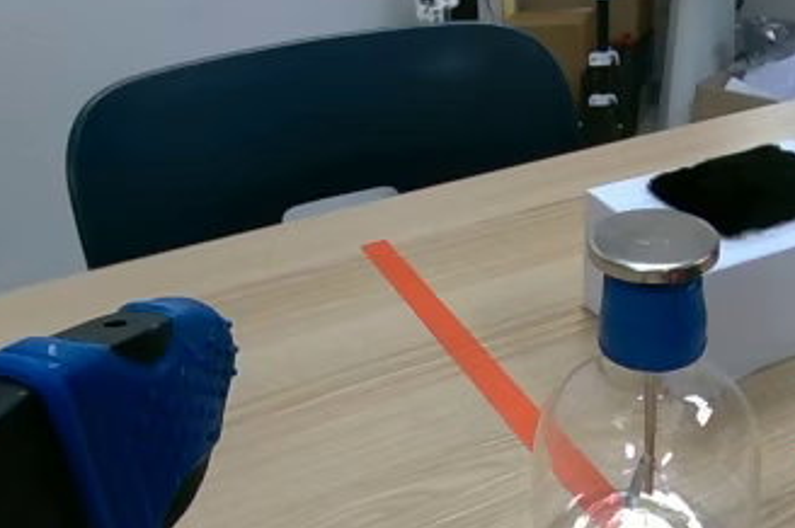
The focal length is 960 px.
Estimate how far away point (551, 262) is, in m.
0.645
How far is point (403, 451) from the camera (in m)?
0.486
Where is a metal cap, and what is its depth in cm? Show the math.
Pixel: (655, 245)
Edge pixels: (590, 247), (718, 247)
Size in the image = 718 − 590 = 128 px
True size ≈ 4.5 cm
Depth = focal length × true size / size in the image = 960 × 4.5 / 128 = 33.8 cm
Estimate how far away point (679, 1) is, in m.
2.532
